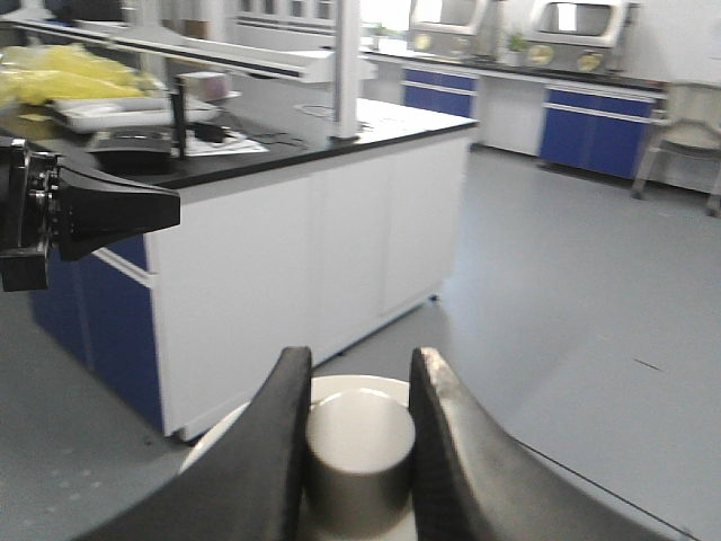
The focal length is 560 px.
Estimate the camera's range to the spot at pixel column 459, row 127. The camera is 206 centimeters from the spot at pixel column 459, row 127.
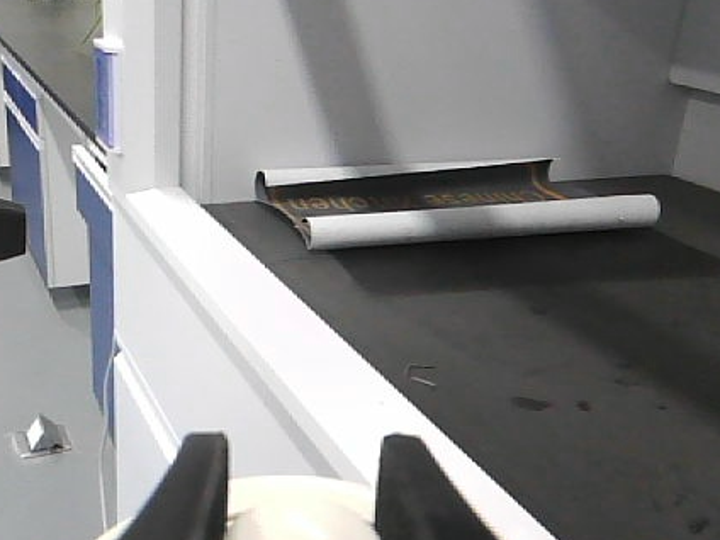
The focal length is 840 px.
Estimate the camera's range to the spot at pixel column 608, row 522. The camera is 47 centimeters from the spot at pixel column 608, row 522.
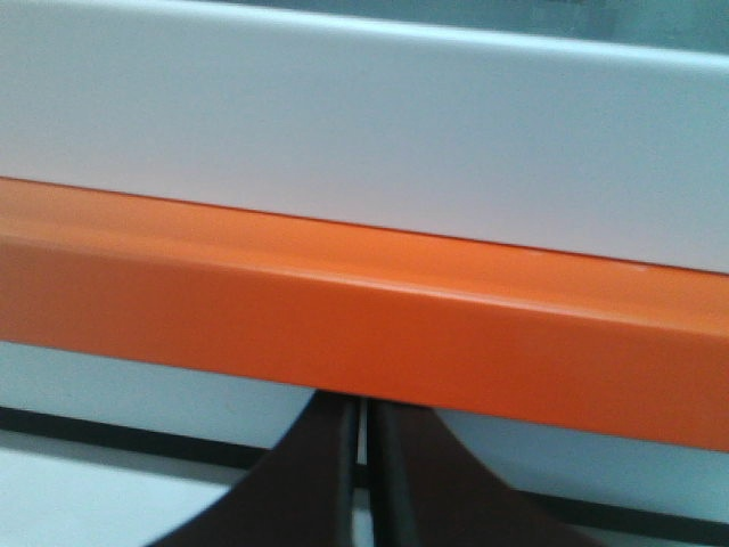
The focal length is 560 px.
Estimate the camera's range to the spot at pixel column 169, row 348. The camera is 9 centimeters from the spot at pixel column 169, row 348.
